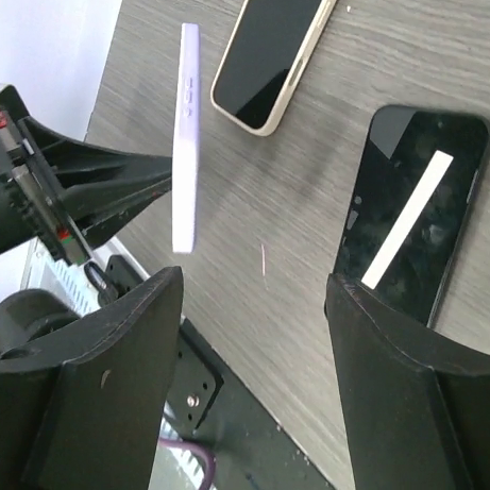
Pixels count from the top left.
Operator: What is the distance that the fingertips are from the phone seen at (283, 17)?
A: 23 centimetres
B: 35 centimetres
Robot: A
